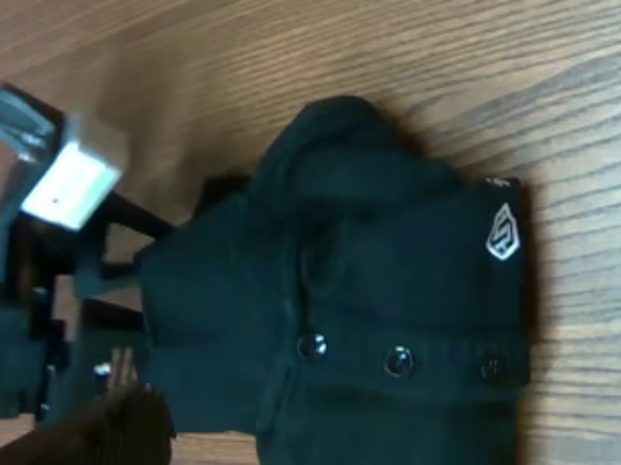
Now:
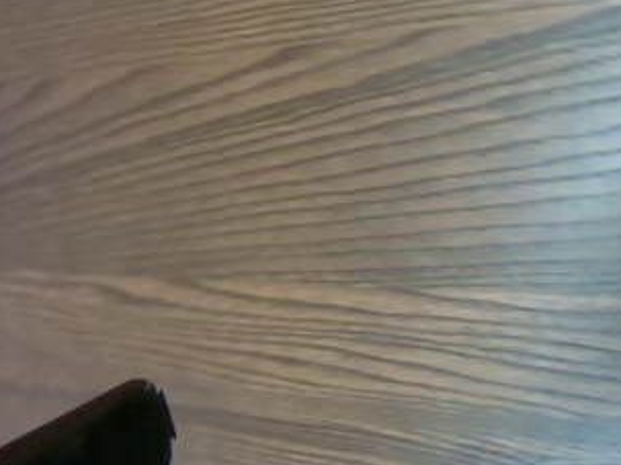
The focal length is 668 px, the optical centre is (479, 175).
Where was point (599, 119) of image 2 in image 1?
[593, 161]
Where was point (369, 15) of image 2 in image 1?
[381, 90]
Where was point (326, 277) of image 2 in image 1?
hidden
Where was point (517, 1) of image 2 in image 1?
[508, 63]
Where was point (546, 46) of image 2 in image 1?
[538, 100]
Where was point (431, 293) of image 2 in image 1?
hidden
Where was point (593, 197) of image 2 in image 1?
[597, 231]
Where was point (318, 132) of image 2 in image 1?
hidden
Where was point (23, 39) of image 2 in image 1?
hidden
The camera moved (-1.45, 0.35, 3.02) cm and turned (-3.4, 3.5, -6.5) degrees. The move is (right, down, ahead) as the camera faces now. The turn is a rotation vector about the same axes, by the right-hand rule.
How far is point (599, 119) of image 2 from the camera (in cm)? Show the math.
Same point in image 1: (593, 161)
Lens distortion: small
Corrected for the turn = (593, 161) rotated by (3.4, -3.5, 6.5) degrees = (555, 132)
Shift in x = 555 - 599 = -44 px
Pixels from centre = 555 - 479 = 76 px
Depth = (focal length · move right - pixels from centre · move ahead) / shift = (668 · (-1.45) - 76 · 3.02) / (-44) = (-968.6 - 229.52) / (-44) = -1198.12 / (-44) = 27.2 cm
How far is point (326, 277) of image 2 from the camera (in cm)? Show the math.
Same point in image 1: hidden, so can't triangulate
Estimated depth ≈ 33.2 cm
